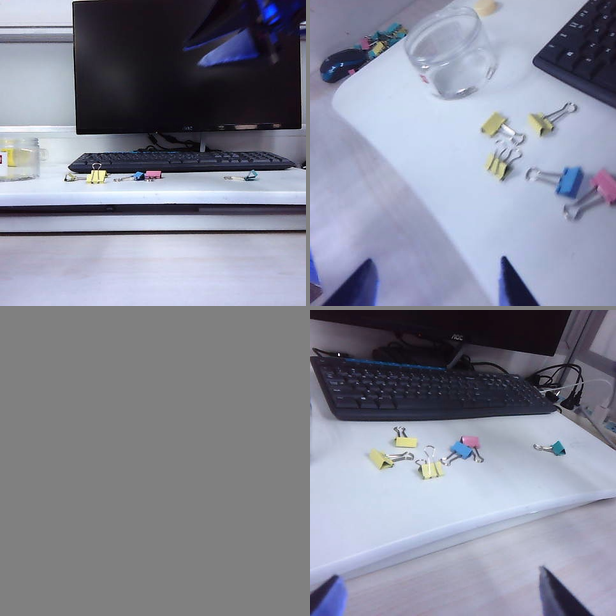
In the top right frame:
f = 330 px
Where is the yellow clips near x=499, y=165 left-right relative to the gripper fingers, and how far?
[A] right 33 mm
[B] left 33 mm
A
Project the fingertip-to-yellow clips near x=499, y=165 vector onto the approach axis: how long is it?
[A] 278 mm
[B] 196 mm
B
